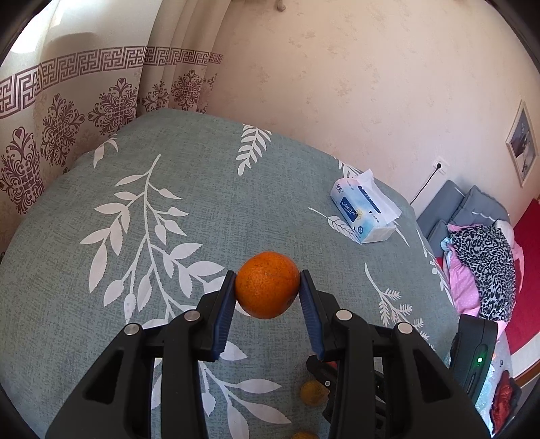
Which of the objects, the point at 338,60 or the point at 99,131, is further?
the point at 338,60

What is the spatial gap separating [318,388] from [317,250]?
182mm

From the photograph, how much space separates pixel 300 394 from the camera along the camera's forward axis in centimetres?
14.7

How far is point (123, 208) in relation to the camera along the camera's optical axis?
0.203 metres

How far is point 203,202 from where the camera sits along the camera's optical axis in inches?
10.47

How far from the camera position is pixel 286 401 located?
0.140 metres

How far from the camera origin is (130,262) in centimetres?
17.4

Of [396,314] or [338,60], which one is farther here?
[338,60]

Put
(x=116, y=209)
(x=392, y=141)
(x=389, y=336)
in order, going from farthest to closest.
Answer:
1. (x=392, y=141)
2. (x=116, y=209)
3. (x=389, y=336)

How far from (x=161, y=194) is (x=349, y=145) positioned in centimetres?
107.5

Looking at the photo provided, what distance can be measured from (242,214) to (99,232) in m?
0.184

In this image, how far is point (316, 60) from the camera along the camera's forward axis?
748 millimetres

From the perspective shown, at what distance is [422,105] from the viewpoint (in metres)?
0.813

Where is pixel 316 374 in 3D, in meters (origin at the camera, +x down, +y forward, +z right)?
(0.133, 0.144, 0.043)

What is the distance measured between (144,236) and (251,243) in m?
0.127

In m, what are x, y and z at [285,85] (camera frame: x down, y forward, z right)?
(-0.667, 0.847, 0.086)

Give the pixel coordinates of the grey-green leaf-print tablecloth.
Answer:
[169,189]

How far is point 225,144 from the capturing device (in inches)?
14.67
